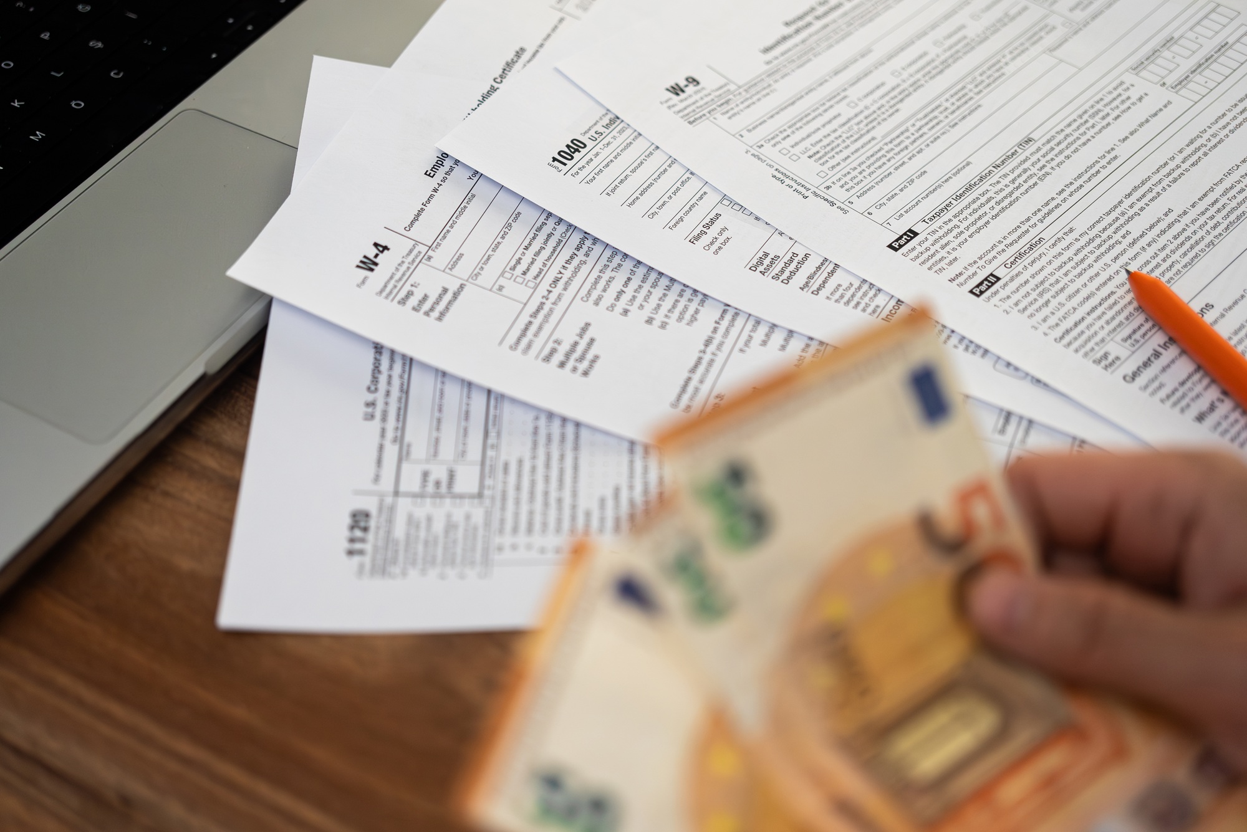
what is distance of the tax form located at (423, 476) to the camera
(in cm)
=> 39.1 cm
